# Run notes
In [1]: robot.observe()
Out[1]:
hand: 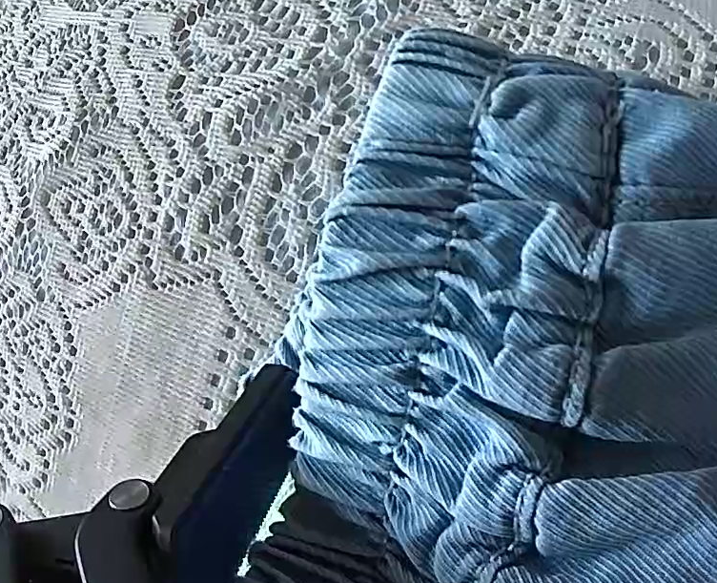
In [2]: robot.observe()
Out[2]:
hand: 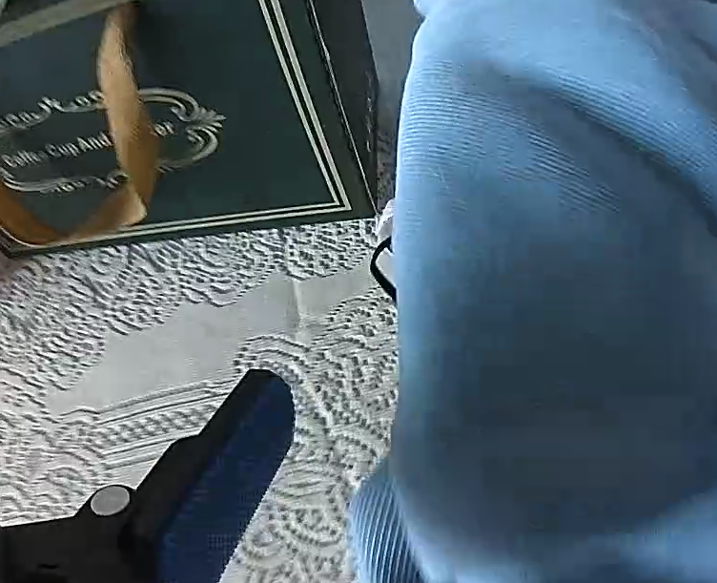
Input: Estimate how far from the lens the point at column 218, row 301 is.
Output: 314 mm
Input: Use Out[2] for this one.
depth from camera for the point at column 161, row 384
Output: 297 mm
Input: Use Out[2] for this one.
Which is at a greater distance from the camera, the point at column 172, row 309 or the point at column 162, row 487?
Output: The point at column 172, row 309
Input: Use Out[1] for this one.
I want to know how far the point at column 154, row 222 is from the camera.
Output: 159 mm
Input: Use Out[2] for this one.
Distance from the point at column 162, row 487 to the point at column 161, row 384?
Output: 228 mm
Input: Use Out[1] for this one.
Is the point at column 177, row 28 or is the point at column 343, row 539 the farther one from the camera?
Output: The point at column 177, row 28
